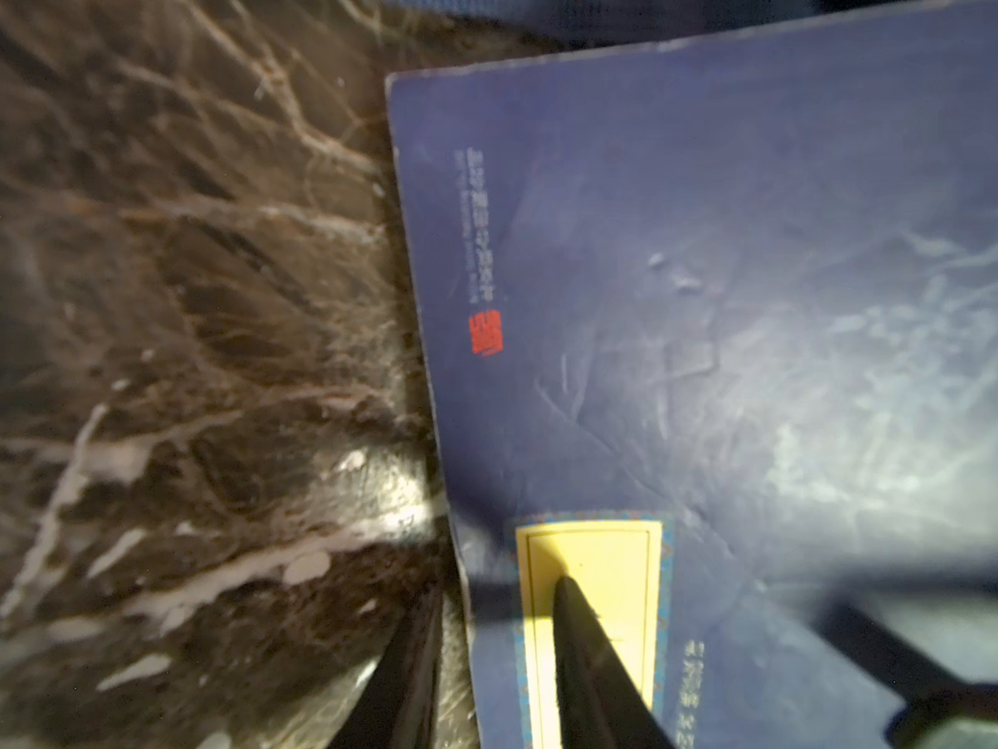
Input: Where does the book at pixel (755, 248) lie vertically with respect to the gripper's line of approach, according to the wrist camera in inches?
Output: up by 2.8 inches
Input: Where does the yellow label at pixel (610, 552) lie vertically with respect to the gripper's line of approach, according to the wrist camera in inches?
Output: up by 0.6 inches
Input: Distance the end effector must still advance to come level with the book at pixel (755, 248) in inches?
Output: 0.4 inches
